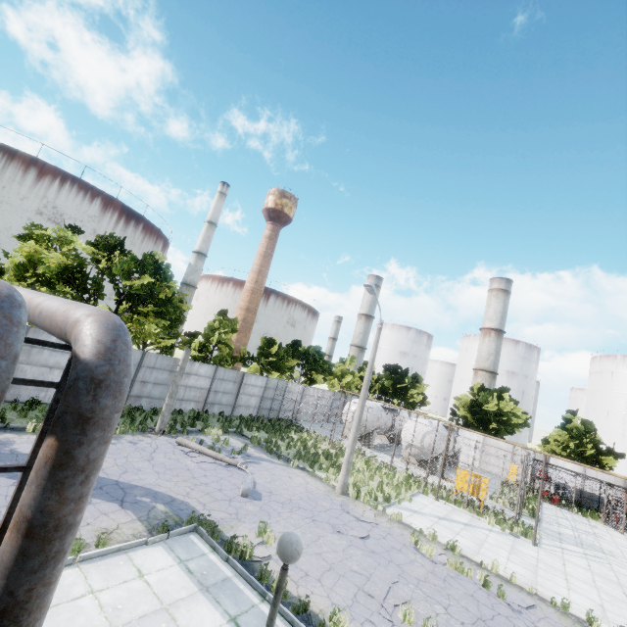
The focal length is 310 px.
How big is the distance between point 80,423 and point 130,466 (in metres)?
11.2

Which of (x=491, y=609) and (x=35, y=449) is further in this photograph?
(x=491, y=609)

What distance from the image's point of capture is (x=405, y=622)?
786 cm

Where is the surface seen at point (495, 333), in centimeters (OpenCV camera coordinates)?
(4605, 509, 7944)

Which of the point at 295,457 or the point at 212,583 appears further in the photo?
the point at 295,457

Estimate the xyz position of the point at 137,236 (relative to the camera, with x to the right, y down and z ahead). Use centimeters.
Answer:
(-4365, -1909, 7781)

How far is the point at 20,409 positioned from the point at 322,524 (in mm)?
14898

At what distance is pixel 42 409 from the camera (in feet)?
49.0

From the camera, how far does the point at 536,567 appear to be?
13.3 metres

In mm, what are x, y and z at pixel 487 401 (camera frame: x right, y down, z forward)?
(21927, 11056, 39531)

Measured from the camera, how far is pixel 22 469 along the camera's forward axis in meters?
3.81

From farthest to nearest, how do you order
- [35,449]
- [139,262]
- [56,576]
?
1. [139,262]
2. [35,449]
3. [56,576]

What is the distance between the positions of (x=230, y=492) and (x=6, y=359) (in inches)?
459

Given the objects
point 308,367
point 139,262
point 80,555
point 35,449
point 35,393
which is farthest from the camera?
point 308,367

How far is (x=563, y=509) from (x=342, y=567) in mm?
27416

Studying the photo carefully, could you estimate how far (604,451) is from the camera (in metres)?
31.9

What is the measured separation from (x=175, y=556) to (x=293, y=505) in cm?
575

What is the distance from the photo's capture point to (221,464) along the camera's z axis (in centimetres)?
1471

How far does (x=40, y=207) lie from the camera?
6222 cm

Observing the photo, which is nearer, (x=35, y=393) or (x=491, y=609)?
(x=491, y=609)

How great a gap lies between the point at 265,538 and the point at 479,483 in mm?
15414

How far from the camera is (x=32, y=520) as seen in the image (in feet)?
9.67

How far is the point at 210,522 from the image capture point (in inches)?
371
